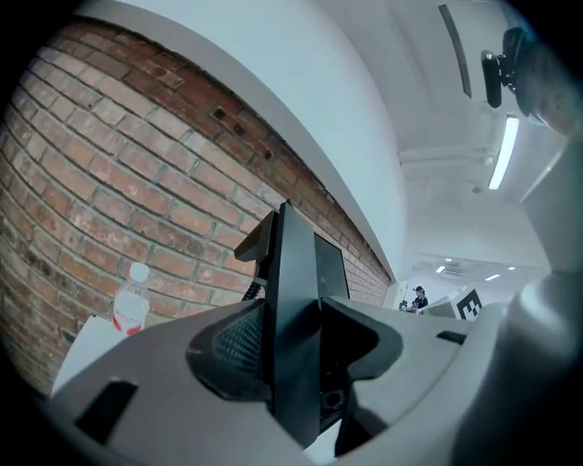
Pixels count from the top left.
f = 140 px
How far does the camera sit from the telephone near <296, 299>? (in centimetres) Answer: About 10.3 cm
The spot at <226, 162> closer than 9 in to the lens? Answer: No
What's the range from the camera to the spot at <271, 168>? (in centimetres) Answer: About 44.0 cm
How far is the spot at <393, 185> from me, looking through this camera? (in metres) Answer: About 1.167 m
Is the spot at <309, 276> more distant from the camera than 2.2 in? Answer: Yes
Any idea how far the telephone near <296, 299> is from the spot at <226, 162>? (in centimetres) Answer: About 39.2 cm
